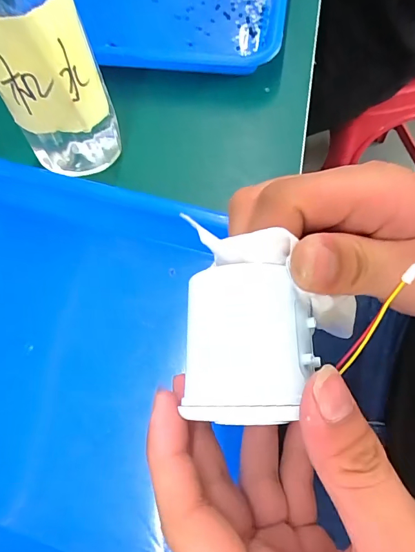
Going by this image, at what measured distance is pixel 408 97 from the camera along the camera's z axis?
770 mm

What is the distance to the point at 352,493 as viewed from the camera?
0.369 ft

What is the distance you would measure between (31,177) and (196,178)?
0.409 ft

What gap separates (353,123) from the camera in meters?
0.79

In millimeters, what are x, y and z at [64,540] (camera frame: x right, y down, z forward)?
(-80, 152, 211)

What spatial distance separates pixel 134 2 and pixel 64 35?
0.21m

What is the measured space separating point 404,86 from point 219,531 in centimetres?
83.7

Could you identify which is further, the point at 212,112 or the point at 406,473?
the point at 212,112

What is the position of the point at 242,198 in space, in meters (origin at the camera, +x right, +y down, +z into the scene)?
(0.016, -0.030, 0.166)

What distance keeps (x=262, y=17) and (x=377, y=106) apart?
45.8 centimetres

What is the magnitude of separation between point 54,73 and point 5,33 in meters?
0.03

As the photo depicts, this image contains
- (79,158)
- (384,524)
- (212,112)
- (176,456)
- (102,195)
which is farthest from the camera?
(212,112)

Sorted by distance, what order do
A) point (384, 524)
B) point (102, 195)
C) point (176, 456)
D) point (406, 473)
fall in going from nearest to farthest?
point (384, 524) < point (176, 456) < point (406, 473) < point (102, 195)

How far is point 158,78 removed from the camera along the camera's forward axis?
38.6cm

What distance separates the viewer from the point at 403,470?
0.24 m

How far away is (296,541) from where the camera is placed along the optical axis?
0.14m

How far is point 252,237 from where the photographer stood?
143mm

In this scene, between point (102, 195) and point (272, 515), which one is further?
point (102, 195)

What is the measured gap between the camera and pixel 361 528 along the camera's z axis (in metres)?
0.11

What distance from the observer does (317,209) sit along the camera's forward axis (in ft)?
0.48

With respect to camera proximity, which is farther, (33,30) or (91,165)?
(91,165)

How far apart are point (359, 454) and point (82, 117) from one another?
27.7cm

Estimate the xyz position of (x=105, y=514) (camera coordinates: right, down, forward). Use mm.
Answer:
(-59, 144, 220)
